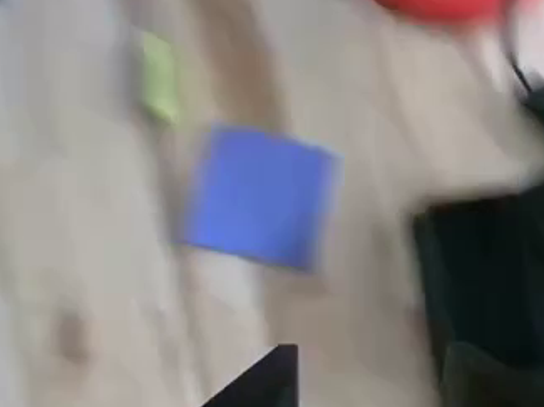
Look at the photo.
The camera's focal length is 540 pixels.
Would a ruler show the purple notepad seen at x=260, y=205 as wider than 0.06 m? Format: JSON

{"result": true}

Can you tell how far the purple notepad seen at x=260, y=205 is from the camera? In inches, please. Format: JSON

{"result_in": 12.9}

